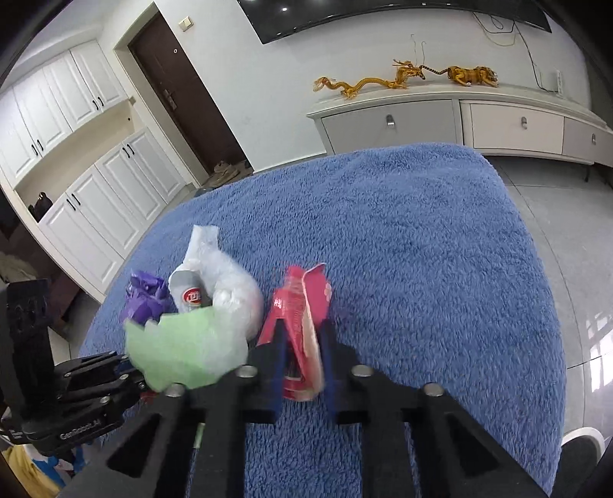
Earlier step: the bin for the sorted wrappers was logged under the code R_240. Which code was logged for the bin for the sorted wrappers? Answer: R_240
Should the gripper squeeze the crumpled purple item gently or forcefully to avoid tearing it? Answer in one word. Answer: gently
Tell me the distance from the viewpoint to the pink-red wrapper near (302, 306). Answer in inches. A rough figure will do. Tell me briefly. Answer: It's about 5in away.
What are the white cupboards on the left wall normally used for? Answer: storing household items
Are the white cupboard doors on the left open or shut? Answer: shut
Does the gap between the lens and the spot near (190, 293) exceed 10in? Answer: No
